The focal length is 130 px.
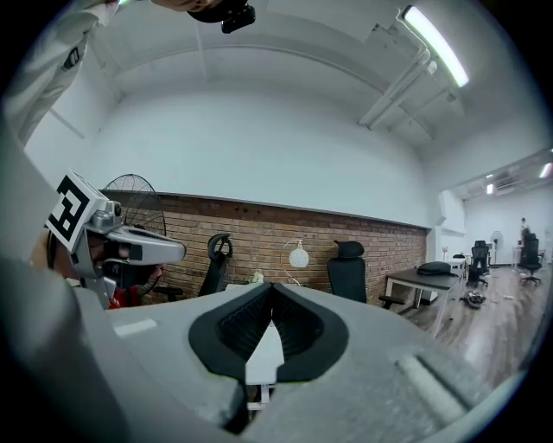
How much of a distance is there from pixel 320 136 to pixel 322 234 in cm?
104.0

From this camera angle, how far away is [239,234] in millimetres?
1086

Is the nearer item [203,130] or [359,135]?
[203,130]

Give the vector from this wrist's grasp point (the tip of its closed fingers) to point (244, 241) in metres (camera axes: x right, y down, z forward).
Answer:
(-0.247, 0.137, 0.975)

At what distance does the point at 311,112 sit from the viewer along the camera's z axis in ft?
4.144

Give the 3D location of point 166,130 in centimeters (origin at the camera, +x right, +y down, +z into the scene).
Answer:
(-111.2, -92.0, 96.0)

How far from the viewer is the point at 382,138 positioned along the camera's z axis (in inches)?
56.52

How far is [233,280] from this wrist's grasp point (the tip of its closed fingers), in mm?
1076

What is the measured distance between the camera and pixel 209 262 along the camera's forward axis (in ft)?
3.317

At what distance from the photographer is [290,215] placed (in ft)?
3.860

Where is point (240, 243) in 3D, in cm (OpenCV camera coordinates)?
(-28.3, 20.4, 107.6)

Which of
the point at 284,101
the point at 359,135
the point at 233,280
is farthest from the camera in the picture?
the point at 359,135

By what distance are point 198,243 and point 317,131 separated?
1620 mm

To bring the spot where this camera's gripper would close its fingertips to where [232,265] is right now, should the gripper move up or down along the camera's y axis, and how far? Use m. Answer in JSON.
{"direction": "down", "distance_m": 0.332}

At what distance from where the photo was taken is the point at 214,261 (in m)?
0.649

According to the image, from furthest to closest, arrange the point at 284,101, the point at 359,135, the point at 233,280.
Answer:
1. the point at 359,135
2. the point at 284,101
3. the point at 233,280

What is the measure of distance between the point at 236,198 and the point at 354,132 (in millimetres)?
1660

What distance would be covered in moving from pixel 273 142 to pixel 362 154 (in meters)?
1.075

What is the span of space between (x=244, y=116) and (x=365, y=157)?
1450 mm

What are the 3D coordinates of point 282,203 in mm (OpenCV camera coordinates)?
(64, -125, 1040)

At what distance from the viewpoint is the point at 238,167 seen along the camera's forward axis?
3.371ft

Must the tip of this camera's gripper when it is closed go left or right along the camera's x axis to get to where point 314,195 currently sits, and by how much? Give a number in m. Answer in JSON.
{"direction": "right", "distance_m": 0.354}

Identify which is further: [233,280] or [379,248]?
[379,248]

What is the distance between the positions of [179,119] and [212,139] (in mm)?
546

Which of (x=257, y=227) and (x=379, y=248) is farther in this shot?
(x=379, y=248)

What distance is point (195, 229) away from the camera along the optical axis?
3.391ft

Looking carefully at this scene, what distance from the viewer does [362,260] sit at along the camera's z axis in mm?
1100
